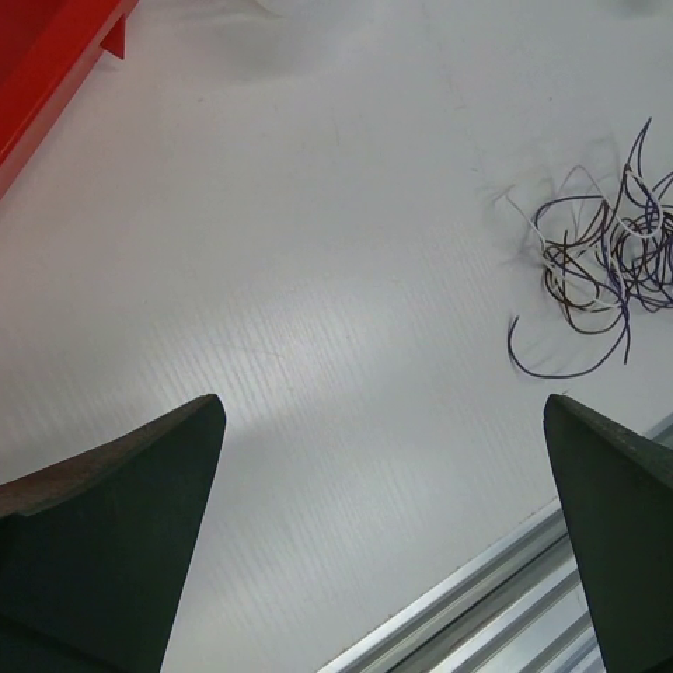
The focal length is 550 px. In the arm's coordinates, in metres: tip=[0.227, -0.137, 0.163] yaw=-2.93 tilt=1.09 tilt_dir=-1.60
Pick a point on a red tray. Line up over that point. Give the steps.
Red tray: at (6, 94)
Where the gripper would land: (238, 422)
Gap right in the image ~ -0.100 m
Gap up in the image ~ 0.111 m
Image right, in the arm's axes = (cos(yaw), sin(yaw)) = (cos(-2.93), sin(-2.93)) = (-0.978, -0.210)
Image up, in the arm's axes = (-sin(yaw), cos(yaw)) = (0.210, -0.978)
Move = gap right * image right + gap up * image up = -0.100 * (-0.978, -0.210) + 0.111 * (0.210, -0.978) = (0.121, -0.088) m
New position = tip + move = (0.227, -0.137) + (0.121, -0.088) = (0.348, -0.225) m
Distance to move = sqrt(0.121**2 + (-0.088)**2) = 0.150 m
Lined up already (within 0.02 m)? 0.150 >= 0.02, so no
